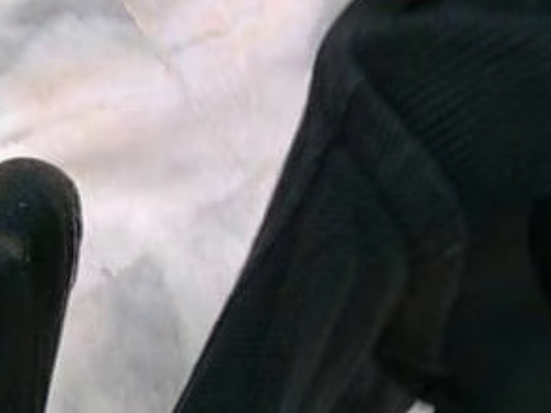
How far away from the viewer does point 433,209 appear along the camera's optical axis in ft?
0.324

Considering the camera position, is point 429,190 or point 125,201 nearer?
point 429,190

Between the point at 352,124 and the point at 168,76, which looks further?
the point at 168,76

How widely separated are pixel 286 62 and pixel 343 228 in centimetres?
85.5

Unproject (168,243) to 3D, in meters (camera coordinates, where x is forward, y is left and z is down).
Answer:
(0.848, 0.120, 0.040)

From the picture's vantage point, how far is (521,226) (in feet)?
0.346

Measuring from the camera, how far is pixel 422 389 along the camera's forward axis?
0.136 m

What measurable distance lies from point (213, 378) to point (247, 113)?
32.33 inches

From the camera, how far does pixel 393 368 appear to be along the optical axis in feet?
0.412

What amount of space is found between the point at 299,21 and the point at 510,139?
88.6 centimetres

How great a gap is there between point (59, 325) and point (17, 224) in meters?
0.016

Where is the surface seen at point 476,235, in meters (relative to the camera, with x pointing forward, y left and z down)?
(0.104, -0.027, 0.004)

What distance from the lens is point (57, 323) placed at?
0.089 meters

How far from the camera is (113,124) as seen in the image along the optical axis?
891mm

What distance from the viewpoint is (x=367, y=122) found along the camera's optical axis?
9.9 cm

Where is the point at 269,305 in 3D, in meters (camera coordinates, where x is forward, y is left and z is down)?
(0.097, 0.001, 0.012)

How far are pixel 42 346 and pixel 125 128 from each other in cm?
82.9

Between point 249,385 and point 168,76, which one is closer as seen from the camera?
point 249,385

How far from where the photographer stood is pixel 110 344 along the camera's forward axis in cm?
80.6

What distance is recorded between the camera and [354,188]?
0.100 metres

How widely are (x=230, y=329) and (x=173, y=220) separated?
0.766 meters
